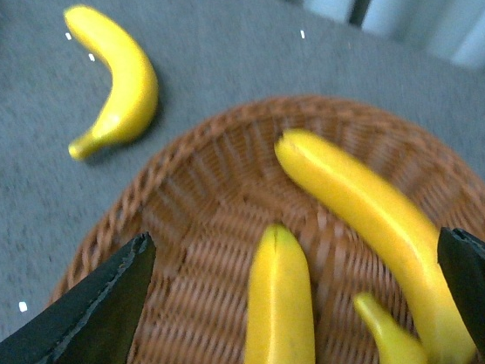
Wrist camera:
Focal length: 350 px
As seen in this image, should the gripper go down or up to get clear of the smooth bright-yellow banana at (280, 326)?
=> Up.
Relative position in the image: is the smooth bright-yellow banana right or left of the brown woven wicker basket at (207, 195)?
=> Right.
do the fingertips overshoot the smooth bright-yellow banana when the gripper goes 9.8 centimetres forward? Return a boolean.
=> True
